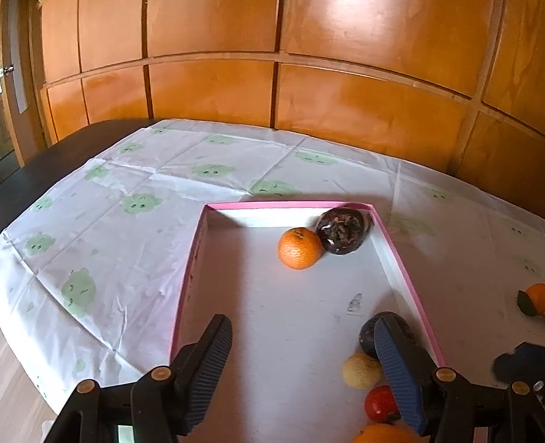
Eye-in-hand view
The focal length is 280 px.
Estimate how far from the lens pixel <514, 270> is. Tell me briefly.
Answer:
Somewhere near 262 mm.
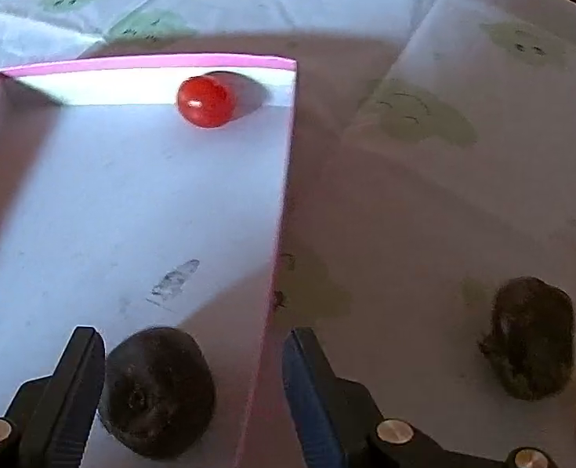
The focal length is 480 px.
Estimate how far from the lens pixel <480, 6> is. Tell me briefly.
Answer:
Somewhere near 302 mm.
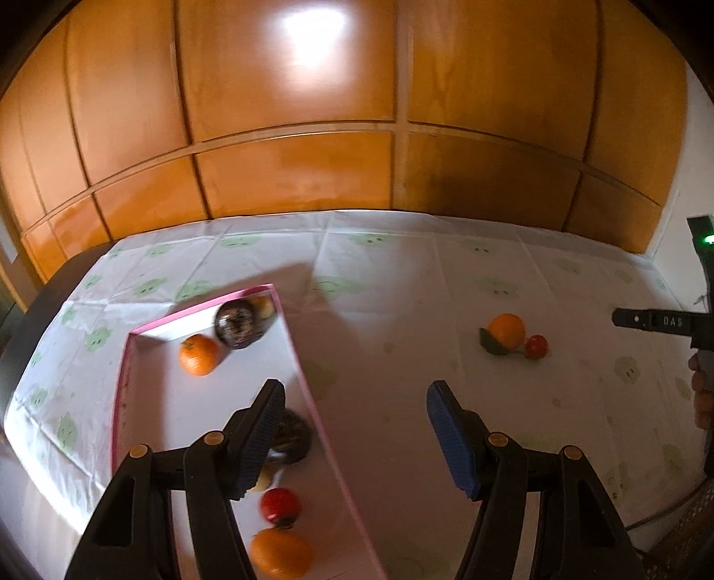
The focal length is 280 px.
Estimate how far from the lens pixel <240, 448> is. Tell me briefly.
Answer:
Somewhere near 70 mm.
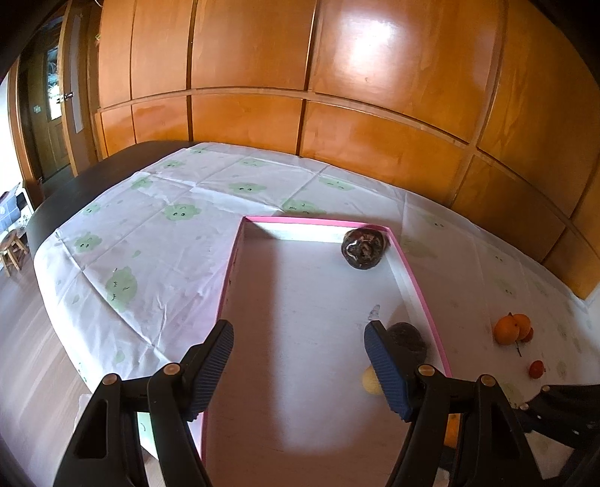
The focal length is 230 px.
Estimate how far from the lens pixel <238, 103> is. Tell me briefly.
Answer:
Somewhere near 484 mm.
